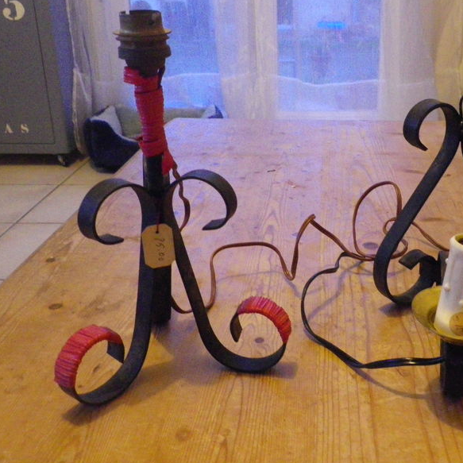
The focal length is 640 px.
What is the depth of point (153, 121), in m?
0.40
